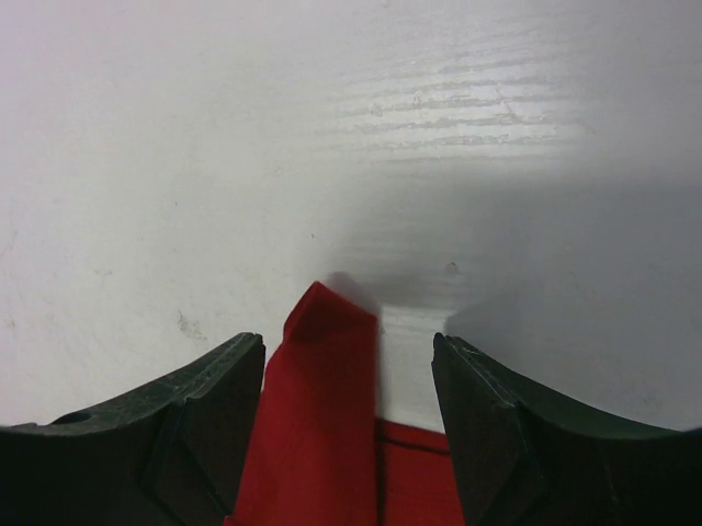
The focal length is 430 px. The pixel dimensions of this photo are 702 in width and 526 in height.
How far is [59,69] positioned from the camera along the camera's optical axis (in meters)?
0.192

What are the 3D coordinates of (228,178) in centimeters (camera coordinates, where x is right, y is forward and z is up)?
(-4.7, 16.9, 3.3)

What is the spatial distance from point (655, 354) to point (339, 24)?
131 mm

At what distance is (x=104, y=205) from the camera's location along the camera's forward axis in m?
0.211

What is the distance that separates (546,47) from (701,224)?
2.26 inches

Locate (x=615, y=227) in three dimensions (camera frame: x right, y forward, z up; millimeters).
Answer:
(70, 113, 9)

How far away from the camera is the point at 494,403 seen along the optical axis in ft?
0.253

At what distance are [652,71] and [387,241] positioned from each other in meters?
0.083

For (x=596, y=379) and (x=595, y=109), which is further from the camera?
(x=596, y=379)

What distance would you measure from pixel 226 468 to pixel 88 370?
24.1cm

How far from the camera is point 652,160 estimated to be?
10.4cm

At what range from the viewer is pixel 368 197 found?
0.143 meters

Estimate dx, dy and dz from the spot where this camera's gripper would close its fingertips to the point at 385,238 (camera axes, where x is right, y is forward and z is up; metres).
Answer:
(0.015, -0.004, 0.027)

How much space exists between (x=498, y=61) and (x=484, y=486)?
0.331 feet

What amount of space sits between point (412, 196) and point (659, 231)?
6.6cm

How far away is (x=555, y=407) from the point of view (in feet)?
0.242

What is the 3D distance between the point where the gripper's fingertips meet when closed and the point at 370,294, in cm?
1.5

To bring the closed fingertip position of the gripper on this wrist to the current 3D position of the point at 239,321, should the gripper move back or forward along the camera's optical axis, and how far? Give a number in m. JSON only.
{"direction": "forward", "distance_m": 0.046}

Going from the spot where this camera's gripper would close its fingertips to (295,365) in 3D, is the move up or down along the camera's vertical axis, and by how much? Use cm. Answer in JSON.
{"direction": "down", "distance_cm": 2.3}

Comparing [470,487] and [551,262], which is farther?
[551,262]

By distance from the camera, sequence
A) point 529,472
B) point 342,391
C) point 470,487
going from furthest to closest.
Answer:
point 342,391 → point 470,487 → point 529,472

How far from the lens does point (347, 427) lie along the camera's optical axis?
166 mm

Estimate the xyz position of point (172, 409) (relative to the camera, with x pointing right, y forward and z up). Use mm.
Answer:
(-29, 72, -25)

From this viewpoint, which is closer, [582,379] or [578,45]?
[578,45]

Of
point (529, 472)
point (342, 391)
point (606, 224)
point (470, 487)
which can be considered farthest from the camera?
point (342, 391)

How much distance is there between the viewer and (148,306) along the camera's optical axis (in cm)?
22.4

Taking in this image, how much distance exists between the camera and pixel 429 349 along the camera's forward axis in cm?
15.3
